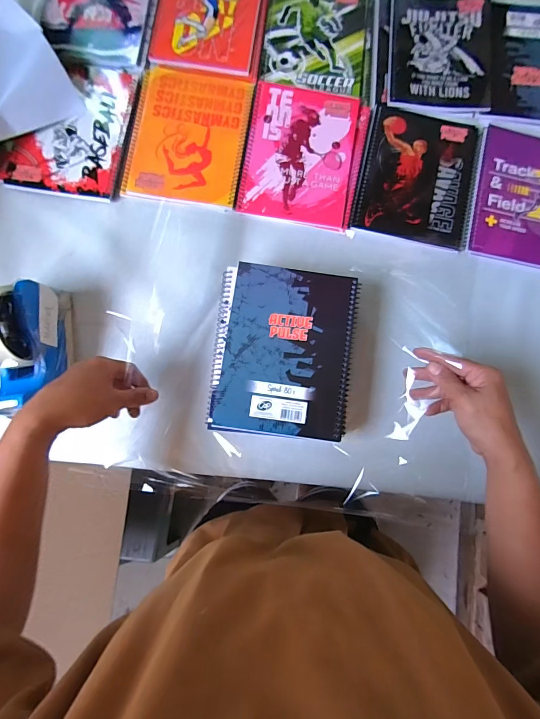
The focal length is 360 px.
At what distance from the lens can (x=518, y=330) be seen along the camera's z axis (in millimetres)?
480

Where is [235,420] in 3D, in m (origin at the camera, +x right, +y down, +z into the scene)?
(-0.038, 0.069, 0.413)

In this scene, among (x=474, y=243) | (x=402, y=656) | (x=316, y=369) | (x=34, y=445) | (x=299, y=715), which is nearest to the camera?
(x=299, y=715)

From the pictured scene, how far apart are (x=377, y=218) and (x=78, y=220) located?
1.350ft

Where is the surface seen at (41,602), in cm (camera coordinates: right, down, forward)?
(-34.4, 36.7, 56.9)

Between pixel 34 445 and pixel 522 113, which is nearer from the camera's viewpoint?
pixel 34 445

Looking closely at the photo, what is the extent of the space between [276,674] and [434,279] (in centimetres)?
45.8

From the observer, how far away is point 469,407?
0.340m

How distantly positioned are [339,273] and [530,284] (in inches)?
10.18

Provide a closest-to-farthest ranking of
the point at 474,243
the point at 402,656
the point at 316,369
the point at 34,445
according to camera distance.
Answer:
1. the point at 402,656
2. the point at 34,445
3. the point at 316,369
4. the point at 474,243

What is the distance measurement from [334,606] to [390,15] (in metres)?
0.767

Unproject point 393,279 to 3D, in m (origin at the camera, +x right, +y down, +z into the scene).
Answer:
(0.168, -0.110, 0.485)

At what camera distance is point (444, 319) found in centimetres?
48.2

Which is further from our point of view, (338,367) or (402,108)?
(402,108)

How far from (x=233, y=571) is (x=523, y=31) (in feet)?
2.673

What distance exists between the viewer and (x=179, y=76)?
0.531 meters

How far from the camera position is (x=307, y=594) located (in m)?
0.255

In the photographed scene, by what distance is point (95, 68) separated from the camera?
53.0 centimetres

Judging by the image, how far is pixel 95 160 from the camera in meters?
0.514

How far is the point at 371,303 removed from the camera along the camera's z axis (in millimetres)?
486

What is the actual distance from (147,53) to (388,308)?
512 millimetres

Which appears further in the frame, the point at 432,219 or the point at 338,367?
the point at 432,219

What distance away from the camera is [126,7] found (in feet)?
1.792
